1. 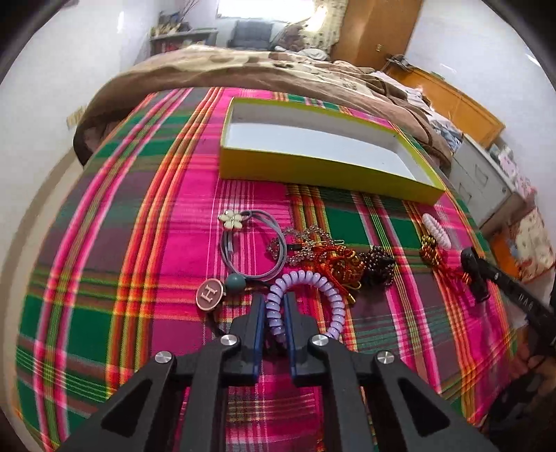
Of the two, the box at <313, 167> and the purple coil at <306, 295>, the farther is the box.
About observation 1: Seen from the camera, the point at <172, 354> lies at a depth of 6.6 centimeters.
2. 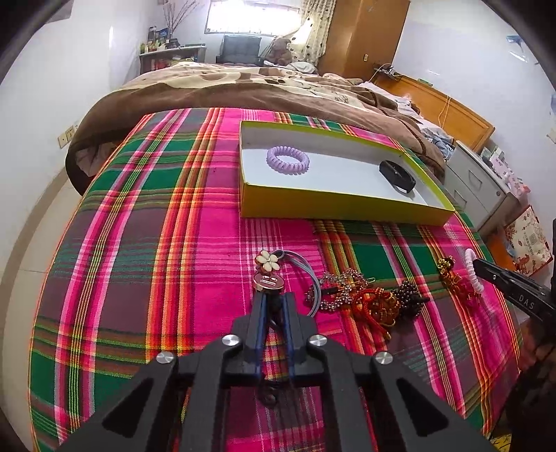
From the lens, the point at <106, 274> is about 12.1 centimeters away.
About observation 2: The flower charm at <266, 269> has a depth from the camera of 13.7 centimeters.
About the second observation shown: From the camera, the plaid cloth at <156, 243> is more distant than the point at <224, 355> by 7.8 centimeters.
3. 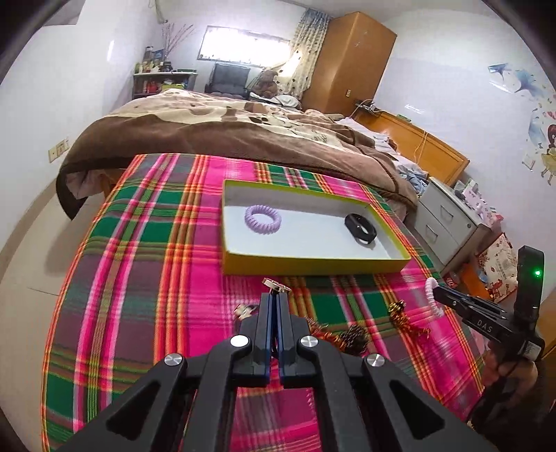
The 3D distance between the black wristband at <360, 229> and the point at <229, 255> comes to 22.7 centimeters.
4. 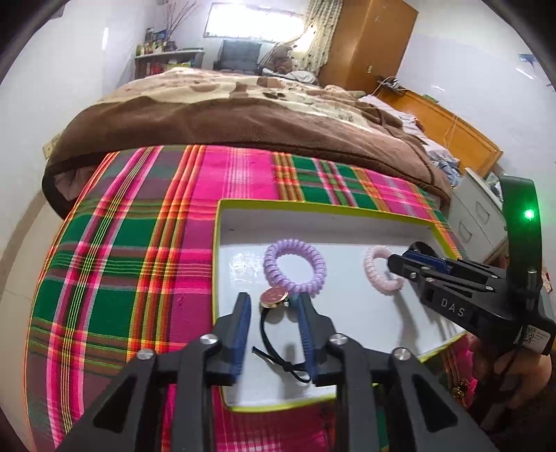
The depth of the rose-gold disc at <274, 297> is 14.7 centimeters.
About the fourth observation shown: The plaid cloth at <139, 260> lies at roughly 15.0 centimeters from the camera.
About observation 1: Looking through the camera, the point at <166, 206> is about 15.7 centimeters away.
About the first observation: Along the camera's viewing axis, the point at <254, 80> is 59.2 centimeters out.
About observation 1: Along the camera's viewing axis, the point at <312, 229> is 16.9 centimeters out.
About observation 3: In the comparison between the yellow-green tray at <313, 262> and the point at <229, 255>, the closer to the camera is the point at <229, 255>.
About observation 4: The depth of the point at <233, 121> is 53.6 centimeters.
